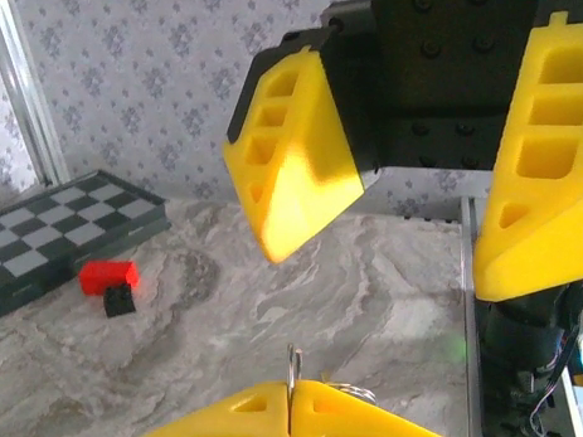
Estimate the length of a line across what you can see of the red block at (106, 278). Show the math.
Actual span ≈ 6.8 cm
Edge pixels: (79, 278), (139, 278)
Span in the image = 139 - 79 = 60 px
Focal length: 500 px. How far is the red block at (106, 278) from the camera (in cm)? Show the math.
Depth = focal length × actual span / span in the image = 500 × 6.8 / 60 = 56.7 cm
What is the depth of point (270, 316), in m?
0.543
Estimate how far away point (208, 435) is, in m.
0.071
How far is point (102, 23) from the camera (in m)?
0.761
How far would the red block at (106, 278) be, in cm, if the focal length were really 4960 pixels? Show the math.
Depth = focal length × actual span / span in the image = 4960 × 6.8 / 60 = 562.1 cm
